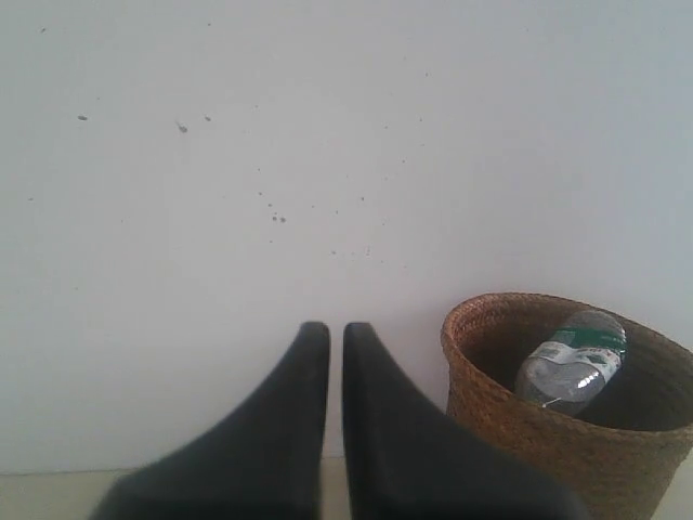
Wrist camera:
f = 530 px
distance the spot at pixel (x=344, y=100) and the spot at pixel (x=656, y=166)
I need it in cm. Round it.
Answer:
about 38 centimeters
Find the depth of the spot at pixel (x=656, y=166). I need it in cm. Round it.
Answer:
about 64 centimeters
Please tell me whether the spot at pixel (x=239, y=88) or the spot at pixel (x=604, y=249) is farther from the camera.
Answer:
the spot at pixel (x=604, y=249)
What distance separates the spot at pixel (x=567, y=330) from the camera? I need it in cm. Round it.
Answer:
about 60 centimeters
